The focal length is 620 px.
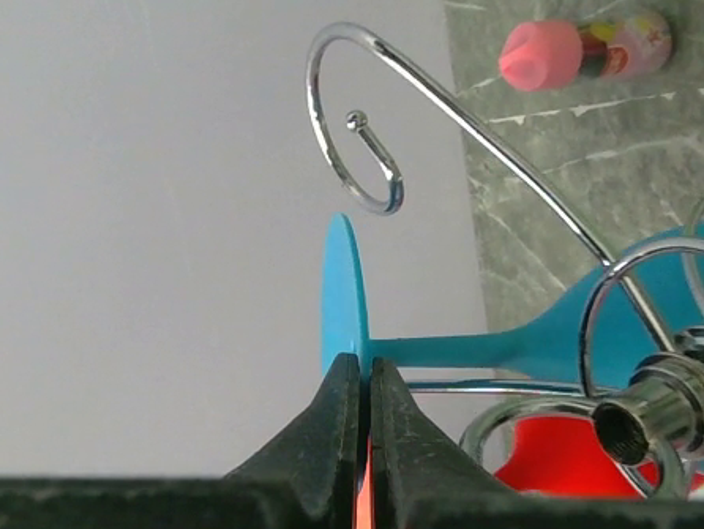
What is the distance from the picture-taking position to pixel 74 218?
502 mm

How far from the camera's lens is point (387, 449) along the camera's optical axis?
89mm

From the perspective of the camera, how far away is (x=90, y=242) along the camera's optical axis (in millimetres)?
510

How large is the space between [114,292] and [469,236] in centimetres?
36.8

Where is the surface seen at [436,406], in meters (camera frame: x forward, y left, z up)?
(0.688, -0.095, -0.160)

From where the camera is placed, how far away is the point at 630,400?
0.332 feet

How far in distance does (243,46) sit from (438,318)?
335 mm

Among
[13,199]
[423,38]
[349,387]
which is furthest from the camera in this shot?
[423,38]

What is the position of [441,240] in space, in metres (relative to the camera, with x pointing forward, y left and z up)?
(0.665, -0.096, 0.025)

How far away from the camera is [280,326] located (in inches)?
23.27

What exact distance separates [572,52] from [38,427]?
0.488 m

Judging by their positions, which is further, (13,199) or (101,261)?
(101,261)

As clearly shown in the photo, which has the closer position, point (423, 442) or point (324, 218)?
point (423, 442)

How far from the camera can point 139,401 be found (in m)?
0.538

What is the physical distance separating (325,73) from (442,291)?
256 millimetres

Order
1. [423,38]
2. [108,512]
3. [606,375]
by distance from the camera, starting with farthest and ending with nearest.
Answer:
1. [423,38]
2. [606,375]
3. [108,512]

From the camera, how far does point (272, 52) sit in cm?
56.3

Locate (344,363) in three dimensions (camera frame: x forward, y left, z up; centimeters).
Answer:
(13.2, 0.1, -2.1)

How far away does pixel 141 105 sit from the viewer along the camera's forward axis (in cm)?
51.7

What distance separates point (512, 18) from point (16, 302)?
0.482 meters

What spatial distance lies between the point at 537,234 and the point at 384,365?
0.494 meters

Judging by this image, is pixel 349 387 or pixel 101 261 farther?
pixel 101 261

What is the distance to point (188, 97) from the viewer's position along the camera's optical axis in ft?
1.751
